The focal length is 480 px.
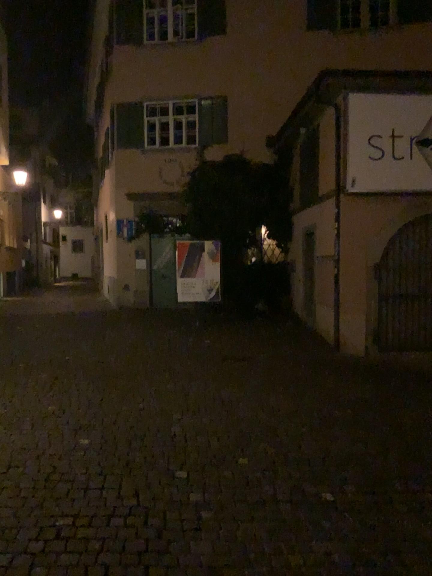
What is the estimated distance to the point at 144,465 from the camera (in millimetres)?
3566

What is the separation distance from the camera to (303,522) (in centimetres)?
295

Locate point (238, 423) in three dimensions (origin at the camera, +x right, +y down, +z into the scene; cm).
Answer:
(22, 135, 458)

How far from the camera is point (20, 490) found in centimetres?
309

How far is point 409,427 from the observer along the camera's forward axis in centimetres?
462

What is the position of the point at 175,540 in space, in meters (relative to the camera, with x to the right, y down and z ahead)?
(-0.22, 1.44, 2.68)

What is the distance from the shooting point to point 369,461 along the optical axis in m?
3.89

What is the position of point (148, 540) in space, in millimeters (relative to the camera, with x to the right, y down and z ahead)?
(-369, 1433, 2654)

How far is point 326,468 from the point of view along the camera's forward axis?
373 centimetres

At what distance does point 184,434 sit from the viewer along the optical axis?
4.24 meters

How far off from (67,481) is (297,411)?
8.30 feet

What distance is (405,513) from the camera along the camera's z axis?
3.15 m

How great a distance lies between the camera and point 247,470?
3611mm

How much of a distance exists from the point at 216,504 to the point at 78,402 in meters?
2.24
